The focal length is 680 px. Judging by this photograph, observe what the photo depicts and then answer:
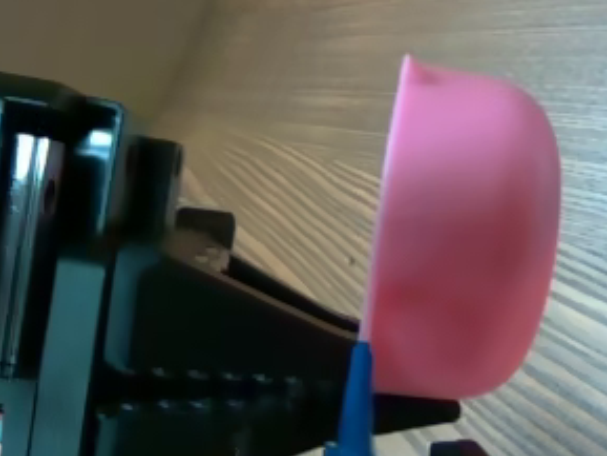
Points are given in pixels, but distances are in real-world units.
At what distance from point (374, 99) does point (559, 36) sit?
0.14m

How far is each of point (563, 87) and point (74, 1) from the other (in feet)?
1.85

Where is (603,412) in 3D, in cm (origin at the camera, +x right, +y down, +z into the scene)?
(10.8, 6.7, 23.8)

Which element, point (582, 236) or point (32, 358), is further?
point (582, 236)

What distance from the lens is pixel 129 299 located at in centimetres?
11.8

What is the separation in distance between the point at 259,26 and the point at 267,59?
63 millimetres

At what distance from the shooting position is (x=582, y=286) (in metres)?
0.26

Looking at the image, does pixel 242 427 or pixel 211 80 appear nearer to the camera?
pixel 242 427

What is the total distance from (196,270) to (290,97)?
1.376ft

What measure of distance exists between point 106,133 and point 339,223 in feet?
0.94

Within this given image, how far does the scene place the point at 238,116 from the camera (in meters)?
0.59

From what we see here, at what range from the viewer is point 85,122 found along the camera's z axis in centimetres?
13.5

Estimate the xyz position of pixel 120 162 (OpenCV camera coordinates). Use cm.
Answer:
(-3.7, -1.3, 14.2)

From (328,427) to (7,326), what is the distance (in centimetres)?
6.1

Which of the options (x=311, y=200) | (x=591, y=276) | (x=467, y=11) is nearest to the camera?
(x=591, y=276)

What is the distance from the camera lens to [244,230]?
0.51 metres

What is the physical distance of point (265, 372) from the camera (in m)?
0.13

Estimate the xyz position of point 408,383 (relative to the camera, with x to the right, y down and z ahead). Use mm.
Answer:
(20, 30, 130)

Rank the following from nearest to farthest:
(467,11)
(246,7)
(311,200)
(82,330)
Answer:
(82,330), (467,11), (311,200), (246,7)

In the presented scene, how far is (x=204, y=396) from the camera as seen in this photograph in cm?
13.0

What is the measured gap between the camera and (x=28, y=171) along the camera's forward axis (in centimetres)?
12.0

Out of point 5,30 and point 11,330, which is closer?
point 11,330

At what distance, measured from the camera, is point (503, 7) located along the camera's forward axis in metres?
0.36
